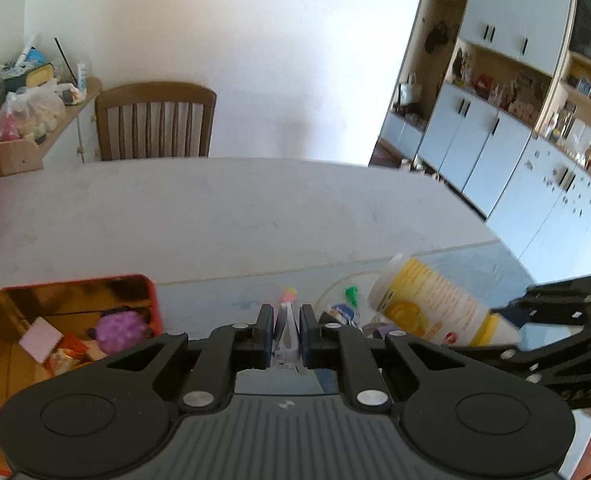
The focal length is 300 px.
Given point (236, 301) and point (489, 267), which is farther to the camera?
point (489, 267)

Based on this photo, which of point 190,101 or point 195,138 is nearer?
point 190,101

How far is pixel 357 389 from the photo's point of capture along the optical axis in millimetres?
62

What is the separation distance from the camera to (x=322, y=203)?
0.51m

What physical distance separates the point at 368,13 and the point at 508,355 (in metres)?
1.34

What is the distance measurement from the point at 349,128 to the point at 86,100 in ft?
3.73

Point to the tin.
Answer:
(19, 293)

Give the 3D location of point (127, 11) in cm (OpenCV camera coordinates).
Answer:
(-57.7, -80.2, 67.0)

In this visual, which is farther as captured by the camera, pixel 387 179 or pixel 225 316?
pixel 387 179

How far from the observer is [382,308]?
0.597 feet

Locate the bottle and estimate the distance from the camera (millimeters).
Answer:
(435,305), 163 millimeters

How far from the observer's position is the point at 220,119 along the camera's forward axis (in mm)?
1113

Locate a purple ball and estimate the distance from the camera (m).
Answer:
[119, 331], 0.205 m

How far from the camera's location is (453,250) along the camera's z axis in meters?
0.50

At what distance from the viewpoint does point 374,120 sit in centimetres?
136.2

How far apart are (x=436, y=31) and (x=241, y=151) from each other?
270.6 cm

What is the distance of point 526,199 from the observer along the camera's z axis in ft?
5.38

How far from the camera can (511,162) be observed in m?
1.70

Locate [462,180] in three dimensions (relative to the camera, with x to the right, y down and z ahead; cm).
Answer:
(141.2, -50.5, 218.6)

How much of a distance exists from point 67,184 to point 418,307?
553 mm
